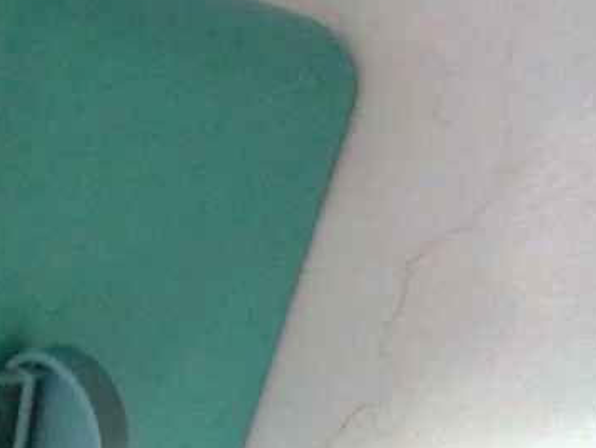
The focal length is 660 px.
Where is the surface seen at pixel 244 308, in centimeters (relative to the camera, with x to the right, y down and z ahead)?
(-1.7, 2.6, 20.5)

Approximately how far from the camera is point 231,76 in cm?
16.7

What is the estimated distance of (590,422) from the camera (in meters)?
0.17

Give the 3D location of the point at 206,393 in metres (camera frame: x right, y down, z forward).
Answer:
(-0.029, 0.055, 0.207)

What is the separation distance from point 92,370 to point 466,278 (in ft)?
0.36

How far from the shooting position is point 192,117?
0.529 feet

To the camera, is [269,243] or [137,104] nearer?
[137,104]

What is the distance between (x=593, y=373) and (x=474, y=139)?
68 mm

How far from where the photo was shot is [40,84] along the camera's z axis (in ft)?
0.42

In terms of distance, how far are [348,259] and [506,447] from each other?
0.07m

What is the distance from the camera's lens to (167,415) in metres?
0.20

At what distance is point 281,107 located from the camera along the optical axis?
18.4 cm

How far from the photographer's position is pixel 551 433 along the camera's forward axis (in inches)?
6.99

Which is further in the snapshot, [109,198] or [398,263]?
[398,263]

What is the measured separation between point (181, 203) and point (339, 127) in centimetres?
6.3

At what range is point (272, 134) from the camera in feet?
0.61

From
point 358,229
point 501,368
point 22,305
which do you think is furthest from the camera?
point 358,229

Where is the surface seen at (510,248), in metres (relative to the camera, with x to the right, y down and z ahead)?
(0.056, 0.007, 0.184)

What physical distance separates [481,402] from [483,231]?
1.88 inches

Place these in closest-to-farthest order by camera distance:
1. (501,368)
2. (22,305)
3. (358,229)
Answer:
(22,305) < (501,368) < (358,229)

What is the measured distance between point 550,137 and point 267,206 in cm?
7.5

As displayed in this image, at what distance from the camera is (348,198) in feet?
0.71

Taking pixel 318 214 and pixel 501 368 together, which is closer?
pixel 501 368
